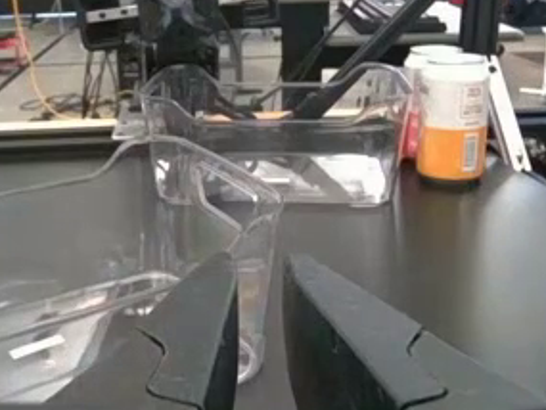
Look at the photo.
In the real world, the longest dimension of the orange can at pixel (x=451, y=89) is about 12.5 cm.
To fit around the orange can at pixel (x=451, y=89), the fingers should spread 6.4 cm.
Along the camera's viewing axis, the orange can at pixel (x=451, y=89) is 59.6 cm out.
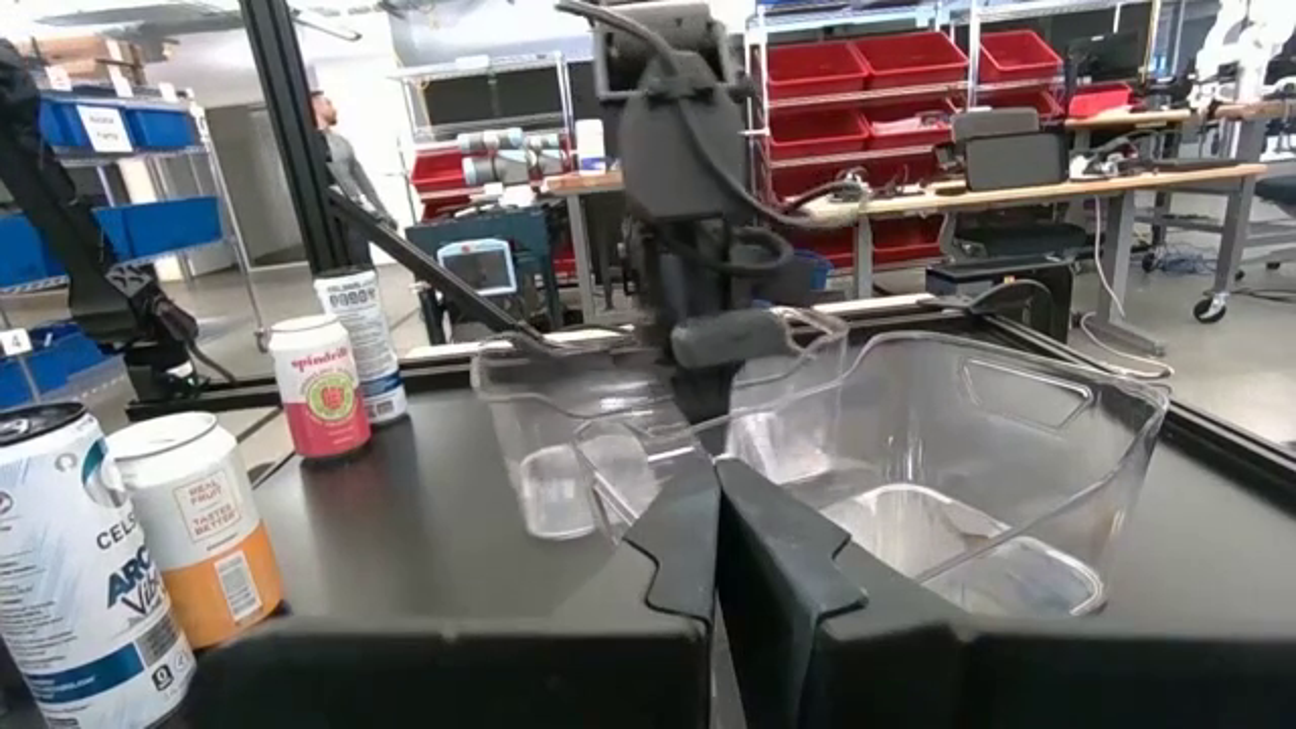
In the real world, the longest dimension of the pink-red can at pixel (x=316, y=377) is about 12.9 cm.
Along the camera's viewing axis, the pink-red can at pixel (x=316, y=377) is 58.1 cm out.
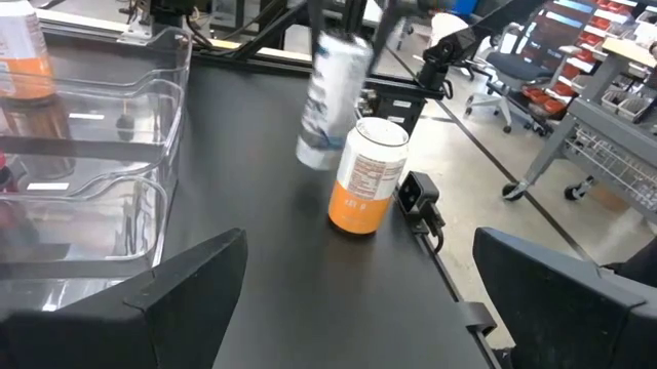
In the real world, the longest dimension of the can at pixel (x=375, y=154) is about 12.7 cm.
Along the camera's viewing axis, the can at pixel (x=375, y=154) is 31.8 cm out.
